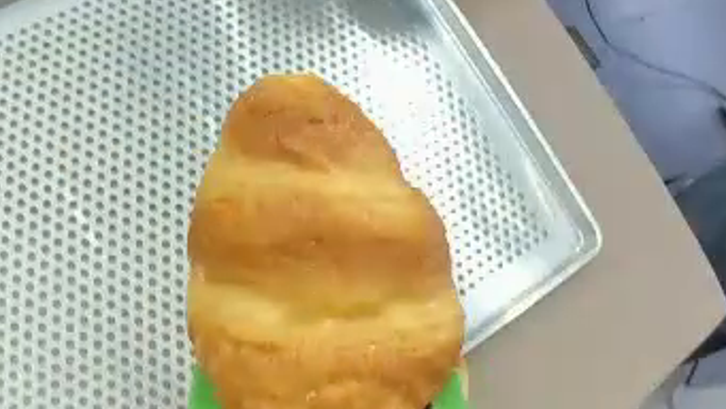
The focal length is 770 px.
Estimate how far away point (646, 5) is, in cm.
182.0
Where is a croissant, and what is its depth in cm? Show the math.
Pixel: (326, 320)
Edge pixels: (215, 387), (458, 356)
Apparent size = sqrt((458 - 215)**2 + (387 - 356)**2) = 245 px
Real size ~ 4.1 cm
Depth = focal length * real size / apparent size = 770 * 4.1 / 245 = 12.9 cm
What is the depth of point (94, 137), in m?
0.404
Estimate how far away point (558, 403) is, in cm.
43.7
